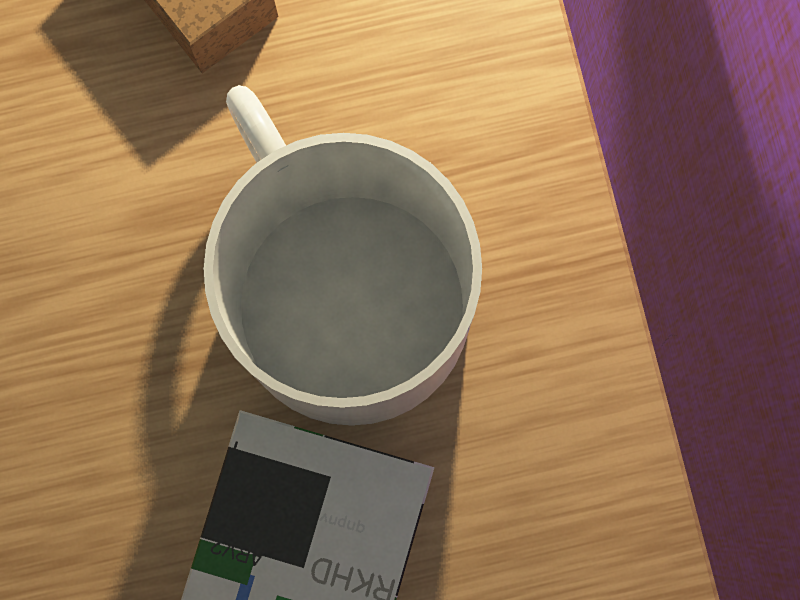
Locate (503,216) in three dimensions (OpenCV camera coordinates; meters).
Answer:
(0.040, -0.032, 0.584)

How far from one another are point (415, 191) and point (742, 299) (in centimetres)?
21.2

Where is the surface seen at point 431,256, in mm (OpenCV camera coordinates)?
(12, -17, 578)

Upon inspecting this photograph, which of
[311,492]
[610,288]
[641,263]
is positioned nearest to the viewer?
[311,492]

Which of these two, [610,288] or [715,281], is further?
[715,281]

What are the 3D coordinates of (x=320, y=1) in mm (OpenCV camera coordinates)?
(-32, -119, 597)

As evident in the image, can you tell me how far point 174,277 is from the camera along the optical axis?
0.581 m

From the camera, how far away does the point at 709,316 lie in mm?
753

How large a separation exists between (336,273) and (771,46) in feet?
0.602

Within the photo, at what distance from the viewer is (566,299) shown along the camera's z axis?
57.9 centimetres

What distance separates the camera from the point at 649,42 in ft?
2.444

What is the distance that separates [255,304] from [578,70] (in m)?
0.157

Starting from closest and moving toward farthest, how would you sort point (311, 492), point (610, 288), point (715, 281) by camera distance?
point (311, 492), point (610, 288), point (715, 281)

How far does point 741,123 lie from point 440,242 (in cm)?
14.1

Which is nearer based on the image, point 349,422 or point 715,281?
point 349,422

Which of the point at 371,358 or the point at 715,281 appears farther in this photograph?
the point at 715,281

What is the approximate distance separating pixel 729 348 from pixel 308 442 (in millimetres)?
268

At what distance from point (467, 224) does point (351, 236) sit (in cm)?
9.6

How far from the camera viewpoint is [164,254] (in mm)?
582

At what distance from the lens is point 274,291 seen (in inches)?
22.68

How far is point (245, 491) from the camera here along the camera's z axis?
0.541 meters

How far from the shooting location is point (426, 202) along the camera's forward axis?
541 mm

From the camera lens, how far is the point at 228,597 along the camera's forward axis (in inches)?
21.07
